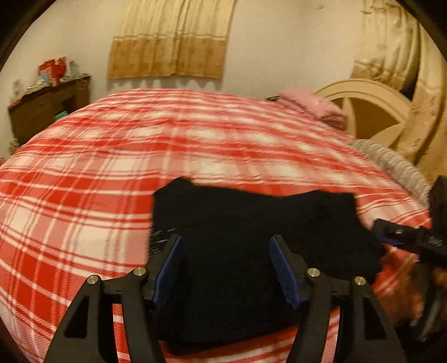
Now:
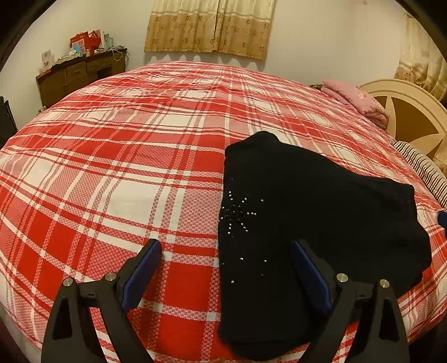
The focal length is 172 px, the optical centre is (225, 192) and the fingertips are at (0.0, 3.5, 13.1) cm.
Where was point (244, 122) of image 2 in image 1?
[182, 159]
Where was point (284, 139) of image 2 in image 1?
[216, 170]
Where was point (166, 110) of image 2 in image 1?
[117, 154]
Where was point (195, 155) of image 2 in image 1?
[136, 200]
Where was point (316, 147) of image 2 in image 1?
[251, 171]
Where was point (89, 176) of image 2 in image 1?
[60, 222]
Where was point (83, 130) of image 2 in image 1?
[51, 179]
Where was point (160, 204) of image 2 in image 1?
[111, 243]
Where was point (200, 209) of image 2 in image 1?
[139, 245]
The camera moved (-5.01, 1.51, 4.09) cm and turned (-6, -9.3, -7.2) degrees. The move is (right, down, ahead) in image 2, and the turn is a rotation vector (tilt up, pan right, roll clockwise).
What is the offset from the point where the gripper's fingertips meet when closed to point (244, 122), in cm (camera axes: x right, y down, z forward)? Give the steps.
In image 1: (182, 159)
Lens distortion: too large to triangulate
Depth ≈ 27.0 cm
Right of the camera ≈ 3.3 cm
Down from the camera ≈ -11.8 cm
Offset = (right, down, depth) - fingertips = (3.3, -11.8, 27.0) - (0.0, 3.5, 13.1) = (3.3, -15.3, 13.9) cm
Between the fingers? no
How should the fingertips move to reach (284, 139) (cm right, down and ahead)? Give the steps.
In image 1: (216, 170)
Lens distortion: too large to triangulate
Depth ≈ 25.6 cm
Right of the camera ≈ 9.6 cm
Down from the camera ≈ -8.5 cm
Offset = (right, down, depth) - fingertips = (9.6, -8.5, 25.6) - (0.0, 3.5, 13.1) = (9.6, -12.0, 12.5) cm
Between the fingers? no
